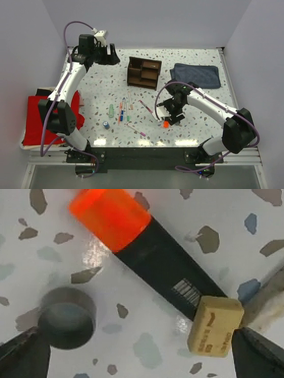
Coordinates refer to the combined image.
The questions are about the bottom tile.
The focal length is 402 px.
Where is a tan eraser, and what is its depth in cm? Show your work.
Position in the image: (214, 325)
Edges: (207, 356), (224, 298)
Size in the image = √((224 - 207)² + (356 - 298)²) = 60 px
True size ≈ 3.4 cm
Depth = focal length · true size / size in the image = 402 · 3.4 / 60 = 22.8 cm
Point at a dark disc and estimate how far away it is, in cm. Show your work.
Position in the image: (66, 318)
Edges: (66, 288), (66, 349)
Size in the image = 349 - 288 = 61 px
True size ≈ 3.4 cm
Depth = focal length · true size / size in the image = 402 · 3.4 / 61 = 22.4 cm
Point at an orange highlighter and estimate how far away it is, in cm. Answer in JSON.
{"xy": [145, 243], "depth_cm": 19.8}
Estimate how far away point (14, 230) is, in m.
0.207
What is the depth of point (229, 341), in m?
0.221
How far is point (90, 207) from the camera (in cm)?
18.9
